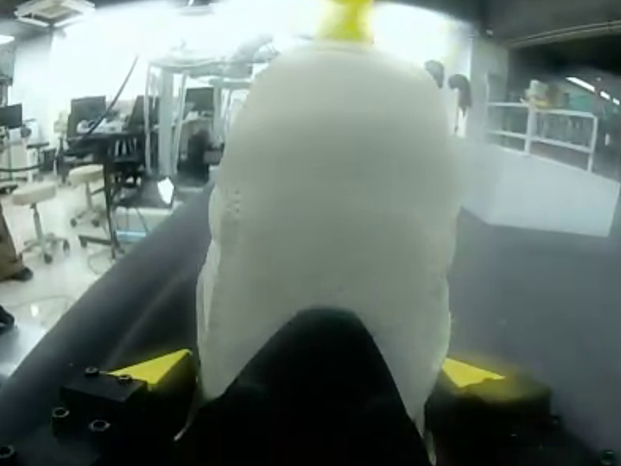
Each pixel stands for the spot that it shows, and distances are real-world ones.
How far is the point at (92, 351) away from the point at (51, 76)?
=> around 579.4 centimetres
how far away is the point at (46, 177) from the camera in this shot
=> around 378.0 centimetres
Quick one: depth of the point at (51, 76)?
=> around 358.9 centimetres
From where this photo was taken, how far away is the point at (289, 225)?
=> around 7.6 centimetres
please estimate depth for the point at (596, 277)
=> around 24.9 centimetres
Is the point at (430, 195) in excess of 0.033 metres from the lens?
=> yes
